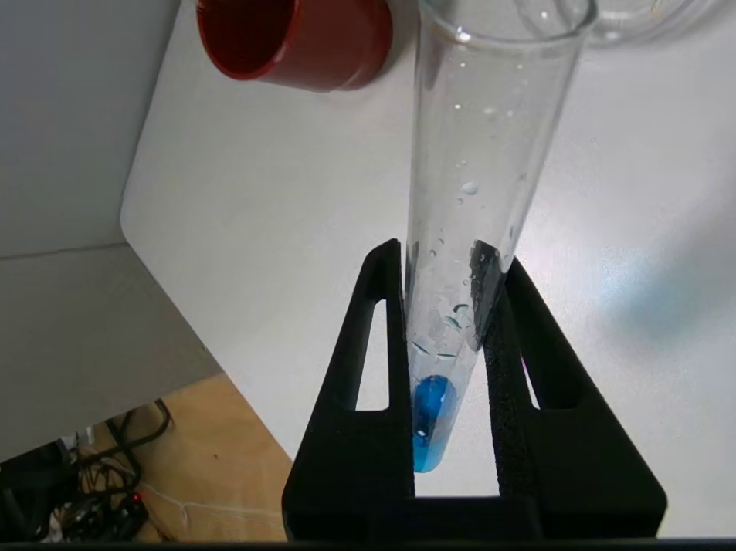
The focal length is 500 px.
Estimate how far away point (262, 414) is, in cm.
45.1
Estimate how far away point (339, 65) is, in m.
0.289
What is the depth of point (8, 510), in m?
2.067
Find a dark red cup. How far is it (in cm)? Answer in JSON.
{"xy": [309, 45], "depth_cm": 26.0}
